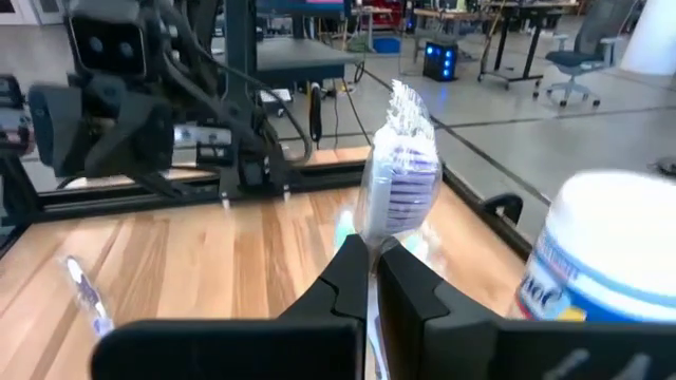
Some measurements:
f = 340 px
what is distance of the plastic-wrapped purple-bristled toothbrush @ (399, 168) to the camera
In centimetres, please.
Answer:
about 8.3 centimetres
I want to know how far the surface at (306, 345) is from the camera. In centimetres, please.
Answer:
about 3.6 centimetres
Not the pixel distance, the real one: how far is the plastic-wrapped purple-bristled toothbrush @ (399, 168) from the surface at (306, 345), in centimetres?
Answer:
about 5.5 centimetres
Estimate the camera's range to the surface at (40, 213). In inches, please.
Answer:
about 21.7 inches
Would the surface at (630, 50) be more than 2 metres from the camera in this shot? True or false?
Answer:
true
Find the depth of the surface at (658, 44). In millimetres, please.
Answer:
about 4552 millimetres
